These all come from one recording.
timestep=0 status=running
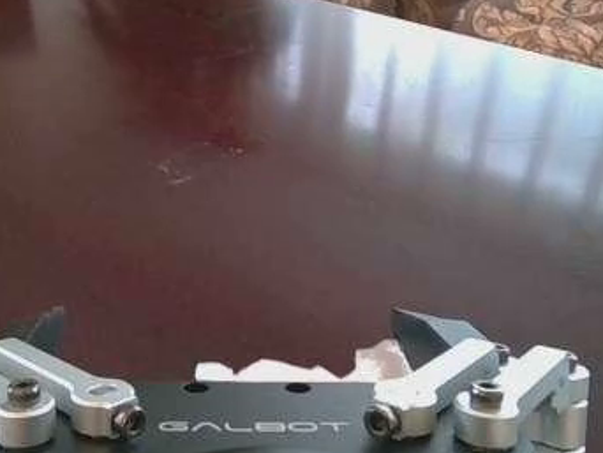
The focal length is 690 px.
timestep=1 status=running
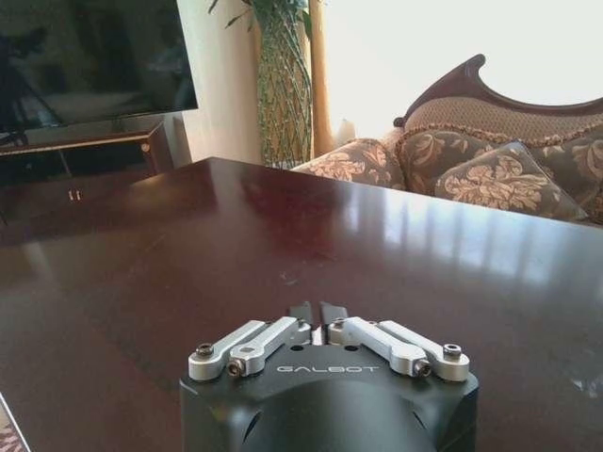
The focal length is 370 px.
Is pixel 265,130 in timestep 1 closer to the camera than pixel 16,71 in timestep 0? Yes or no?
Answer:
No.
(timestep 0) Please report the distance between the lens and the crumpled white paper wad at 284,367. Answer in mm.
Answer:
About 232mm.
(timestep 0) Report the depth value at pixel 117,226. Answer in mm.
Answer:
About 285mm.
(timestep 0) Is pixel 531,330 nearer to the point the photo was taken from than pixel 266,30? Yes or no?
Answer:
Yes.
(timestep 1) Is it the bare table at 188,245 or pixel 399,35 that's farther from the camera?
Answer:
Pixel 399,35.
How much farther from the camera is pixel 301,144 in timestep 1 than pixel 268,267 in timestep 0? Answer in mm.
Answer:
1838mm.
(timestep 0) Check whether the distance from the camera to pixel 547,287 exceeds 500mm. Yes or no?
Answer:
No.
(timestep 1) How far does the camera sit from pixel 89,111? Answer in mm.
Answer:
About 2023mm.
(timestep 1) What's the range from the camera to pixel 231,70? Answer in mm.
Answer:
About 2626mm.
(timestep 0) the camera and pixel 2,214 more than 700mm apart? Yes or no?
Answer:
No.
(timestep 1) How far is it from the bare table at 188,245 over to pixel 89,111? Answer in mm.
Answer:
About 2026mm.
